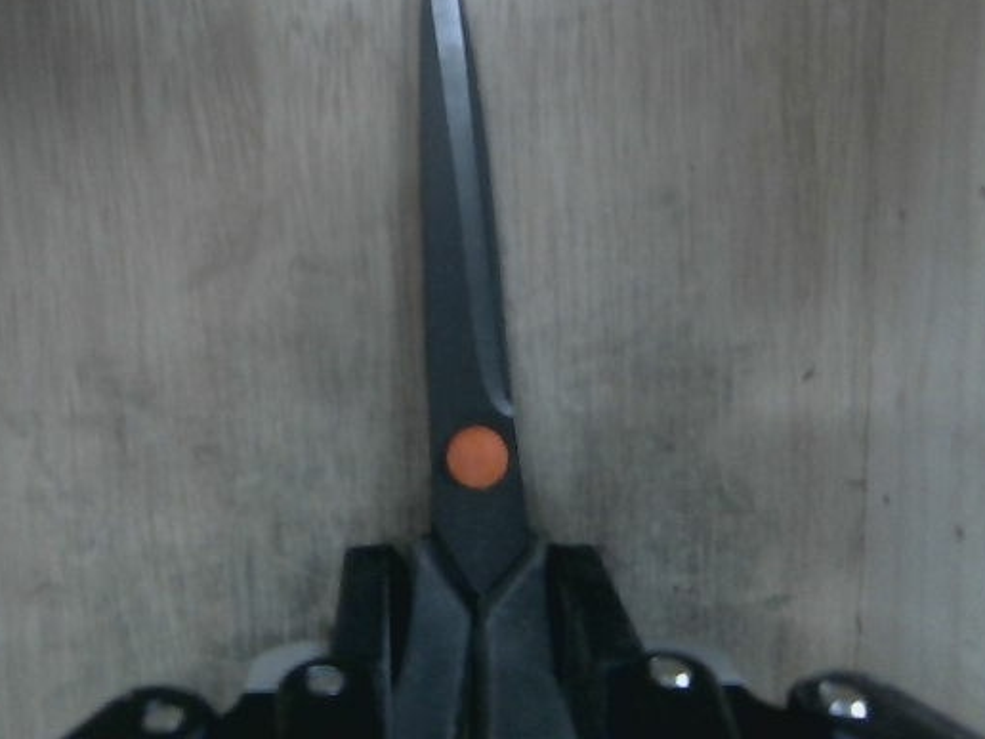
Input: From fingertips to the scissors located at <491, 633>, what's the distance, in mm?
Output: Around 19 mm, I'd say.
